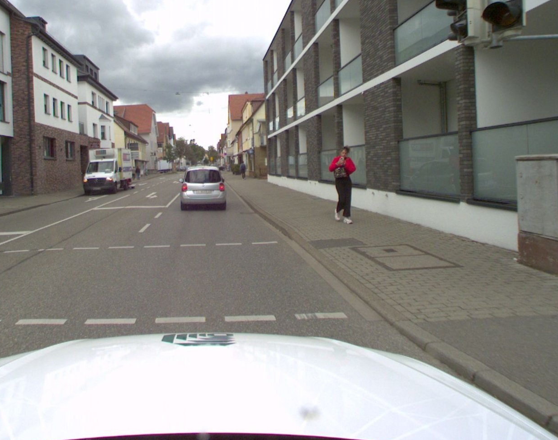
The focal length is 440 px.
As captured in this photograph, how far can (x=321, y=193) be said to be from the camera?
18.1m

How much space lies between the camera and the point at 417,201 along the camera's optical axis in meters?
10.1

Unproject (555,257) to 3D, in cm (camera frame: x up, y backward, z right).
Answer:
(-38, -592, 310)

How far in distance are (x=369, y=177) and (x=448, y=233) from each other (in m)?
4.30

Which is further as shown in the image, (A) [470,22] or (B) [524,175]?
(B) [524,175]

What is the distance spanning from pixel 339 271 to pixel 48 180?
24.7 m

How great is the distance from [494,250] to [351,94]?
7.72 metres

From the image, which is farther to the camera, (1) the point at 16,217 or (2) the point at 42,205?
(2) the point at 42,205

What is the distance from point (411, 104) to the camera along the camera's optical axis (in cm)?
1181

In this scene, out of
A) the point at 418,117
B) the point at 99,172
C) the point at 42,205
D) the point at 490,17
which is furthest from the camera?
the point at 99,172

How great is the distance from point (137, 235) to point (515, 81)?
7.80m

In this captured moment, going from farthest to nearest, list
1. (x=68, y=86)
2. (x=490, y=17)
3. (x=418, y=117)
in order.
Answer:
(x=68, y=86)
(x=418, y=117)
(x=490, y=17)

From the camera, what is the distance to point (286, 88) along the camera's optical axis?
25237mm

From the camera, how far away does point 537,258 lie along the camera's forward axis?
20.3ft

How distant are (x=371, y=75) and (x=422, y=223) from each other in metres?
4.32

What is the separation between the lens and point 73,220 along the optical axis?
12.5 meters

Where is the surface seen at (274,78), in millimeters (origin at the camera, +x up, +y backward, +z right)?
(9520, -29559, -428)

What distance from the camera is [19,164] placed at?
917 inches

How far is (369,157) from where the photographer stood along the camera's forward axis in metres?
12.6

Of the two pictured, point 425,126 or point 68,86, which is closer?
point 425,126

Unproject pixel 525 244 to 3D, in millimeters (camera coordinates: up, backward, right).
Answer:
(-255, -6357, 3004)

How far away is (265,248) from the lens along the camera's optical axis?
7957mm

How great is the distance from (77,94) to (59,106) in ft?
15.7
